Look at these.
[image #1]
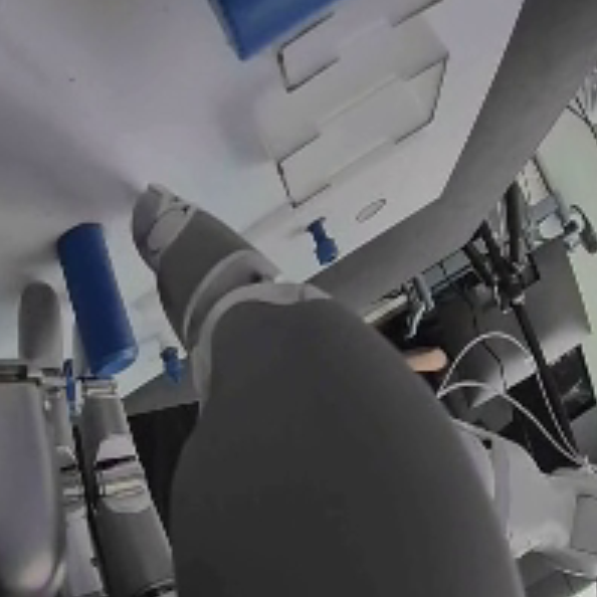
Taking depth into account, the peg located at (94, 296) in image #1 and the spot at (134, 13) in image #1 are 64 mm apart.
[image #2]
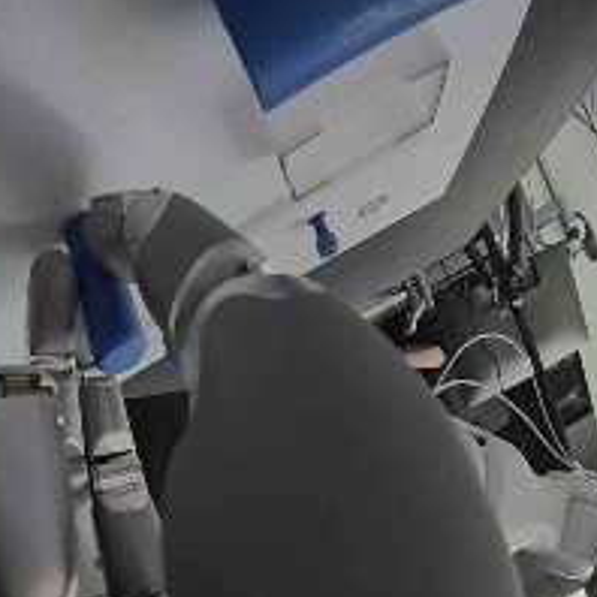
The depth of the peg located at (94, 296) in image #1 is 108 mm.
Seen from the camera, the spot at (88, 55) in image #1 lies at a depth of 81 mm.
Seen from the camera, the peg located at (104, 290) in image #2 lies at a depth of 111 mm.
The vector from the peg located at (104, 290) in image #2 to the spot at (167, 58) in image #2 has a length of 57 mm.
